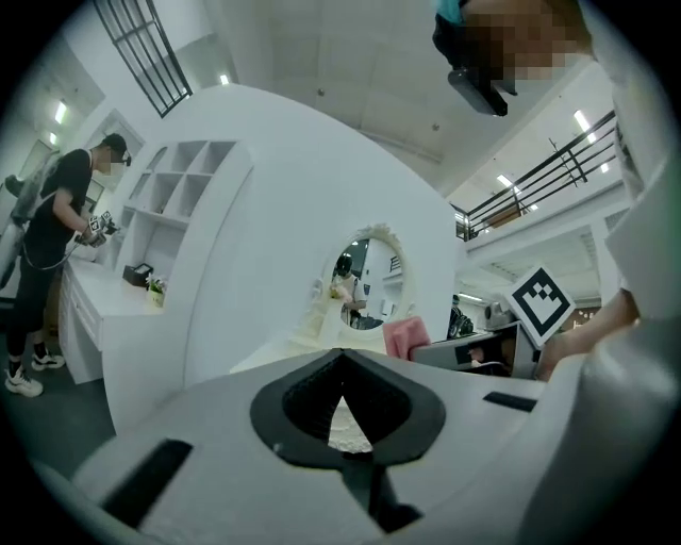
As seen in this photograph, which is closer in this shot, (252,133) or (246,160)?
(246,160)

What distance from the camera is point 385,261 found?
40.21 inches

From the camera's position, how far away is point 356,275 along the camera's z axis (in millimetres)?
989

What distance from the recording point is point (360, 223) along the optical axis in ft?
3.349

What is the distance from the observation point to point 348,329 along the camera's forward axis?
0.856m

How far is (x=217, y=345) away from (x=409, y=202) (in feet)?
5.310

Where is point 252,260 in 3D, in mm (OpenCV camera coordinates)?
(-536, -56, 902)

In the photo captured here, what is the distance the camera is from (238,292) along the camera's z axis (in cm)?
85.7

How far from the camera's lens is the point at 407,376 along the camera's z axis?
0.068 m

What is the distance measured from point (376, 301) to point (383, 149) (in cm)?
127.6

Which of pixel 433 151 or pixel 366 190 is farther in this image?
pixel 433 151

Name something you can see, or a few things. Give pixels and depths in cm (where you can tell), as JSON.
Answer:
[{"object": "cloth", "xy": [405, 339], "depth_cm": 18.2}, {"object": "seat", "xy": [346, 427]}]

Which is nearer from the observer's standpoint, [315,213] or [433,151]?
[315,213]

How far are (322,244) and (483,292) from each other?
583.8cm

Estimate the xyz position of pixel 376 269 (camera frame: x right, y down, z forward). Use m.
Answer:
(0.225, 0.002, 1.012)

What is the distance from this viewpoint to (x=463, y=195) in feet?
13.096

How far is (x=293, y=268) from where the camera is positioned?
3.025 feet

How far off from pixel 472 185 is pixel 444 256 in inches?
181.76
